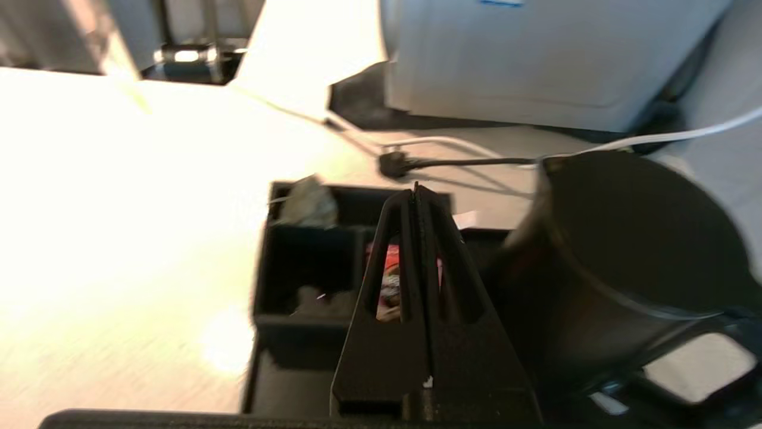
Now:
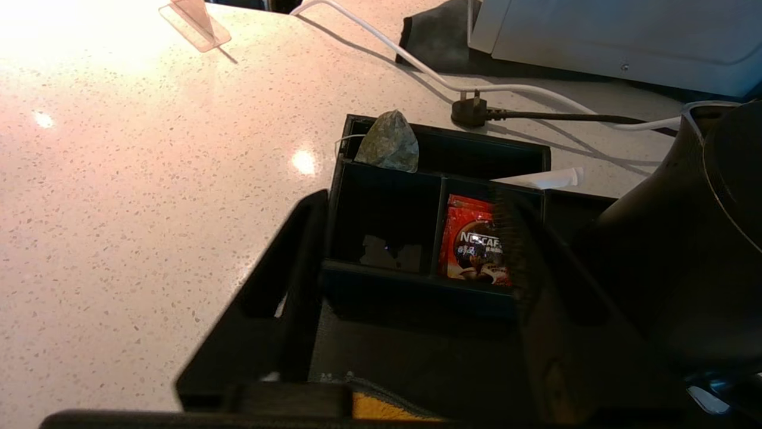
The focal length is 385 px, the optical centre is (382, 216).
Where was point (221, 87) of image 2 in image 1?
[162, 158]
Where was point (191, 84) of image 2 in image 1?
[134, 157]
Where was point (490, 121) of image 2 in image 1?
[413, 170]
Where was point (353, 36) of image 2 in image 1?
[287, 101]
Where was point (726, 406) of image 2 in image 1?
[625, 408]
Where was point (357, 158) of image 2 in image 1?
[281, 220]
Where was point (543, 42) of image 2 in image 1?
[451, 98]
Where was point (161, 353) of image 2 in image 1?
hidden
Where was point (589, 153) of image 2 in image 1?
[502, 191]
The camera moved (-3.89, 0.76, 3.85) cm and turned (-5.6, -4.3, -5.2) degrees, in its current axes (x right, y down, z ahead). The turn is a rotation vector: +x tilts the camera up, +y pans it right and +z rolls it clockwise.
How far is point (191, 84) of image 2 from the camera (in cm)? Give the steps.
Same point in image 1: (134, 157)
Lens distortion: small
Corrected for the turn = (134, 157) rotated by (5.6, 4.3, 5.2) degrees = (176, 101)
Parallax in y = 101 − 84 = 17 px
Pixels from centre = 101 − 216 = -115 px
Depth = (focal length × move down − pixels from centre × move ahead) / parallax = (385 × 0.76 − (-115) × 3.85) / 17 = (292.6 − (-442.75)) / 17 = 735.35 / 17 = 43.3 cm
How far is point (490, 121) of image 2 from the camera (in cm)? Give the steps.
Same point in image 1: (413, 170)
Lens distortion: small
Corrected for the turn = (413, 170) rotated by (5.6, 4.3, 5.2) degrees = (449, 135)
Parallax in x = 449 − 490 = -41 px
Pixels from centre = 449 − 382 = 67 px
Depth = (focal length × move right − pixels from centre × move ahead) / parallax = (385 × (-3.89) − 67 × 3.85) / (-41) = (-1497.65 − 257.95) / (-41) = -1755.6 / (-41) = 42.8 cm
